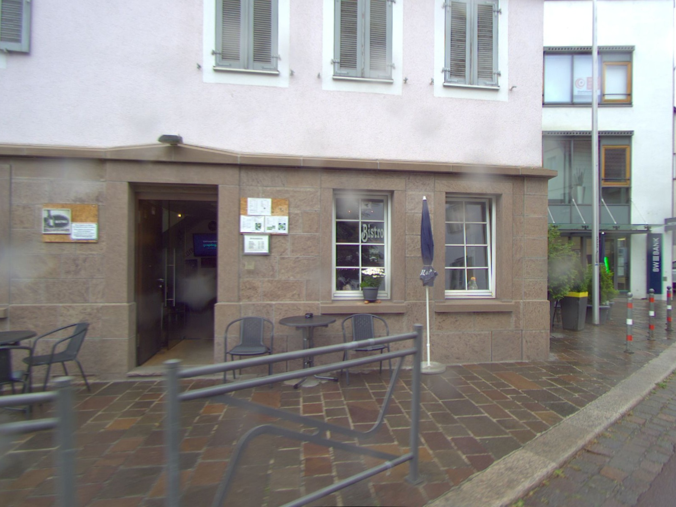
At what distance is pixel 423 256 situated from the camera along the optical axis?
5313mm

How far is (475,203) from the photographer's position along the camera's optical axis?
6.09 meters

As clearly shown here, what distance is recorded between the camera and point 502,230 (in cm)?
577

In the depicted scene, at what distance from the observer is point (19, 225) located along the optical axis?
16.9 ft

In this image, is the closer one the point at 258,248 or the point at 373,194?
the point at 258,248

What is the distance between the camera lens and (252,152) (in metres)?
5.44

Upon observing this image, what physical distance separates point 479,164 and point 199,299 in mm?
8451

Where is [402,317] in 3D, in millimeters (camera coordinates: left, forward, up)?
(-878, 5565, -831)

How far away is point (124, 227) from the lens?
5383mm

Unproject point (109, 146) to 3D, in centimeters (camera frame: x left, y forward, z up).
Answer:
(280, 531, 127)

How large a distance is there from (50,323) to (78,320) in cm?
31

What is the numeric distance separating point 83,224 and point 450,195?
15.8 ft

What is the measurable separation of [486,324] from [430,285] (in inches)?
38.1

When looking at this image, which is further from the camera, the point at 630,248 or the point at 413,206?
the point at 630,248

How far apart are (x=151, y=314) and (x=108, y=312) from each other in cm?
108

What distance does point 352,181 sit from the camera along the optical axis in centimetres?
554

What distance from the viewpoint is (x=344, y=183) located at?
18.0ft

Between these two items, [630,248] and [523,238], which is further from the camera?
[630,248]

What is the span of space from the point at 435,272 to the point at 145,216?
3.99m

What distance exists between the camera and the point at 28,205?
17.0 ft

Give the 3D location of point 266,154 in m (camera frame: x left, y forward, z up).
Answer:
(0.91, 5.42, 1.22)
